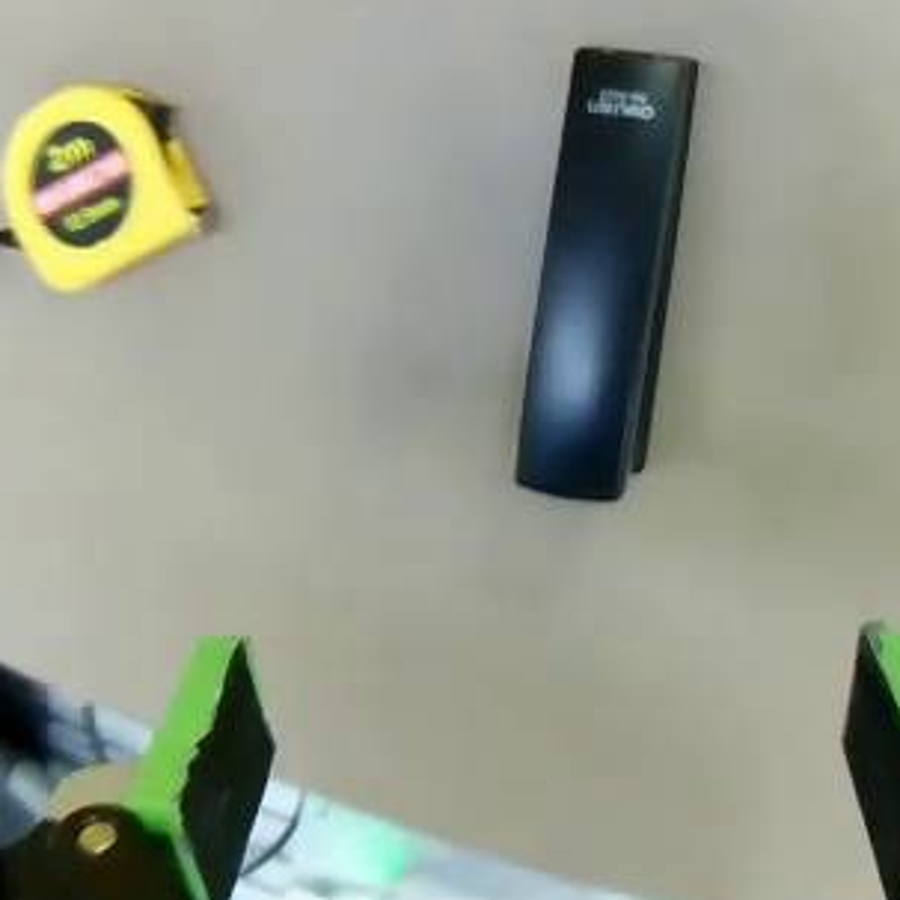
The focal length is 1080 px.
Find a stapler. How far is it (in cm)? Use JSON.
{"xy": [610, 265], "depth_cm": 26.0}
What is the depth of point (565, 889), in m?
0.51
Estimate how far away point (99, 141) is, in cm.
30.1
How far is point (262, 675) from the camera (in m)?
0.35
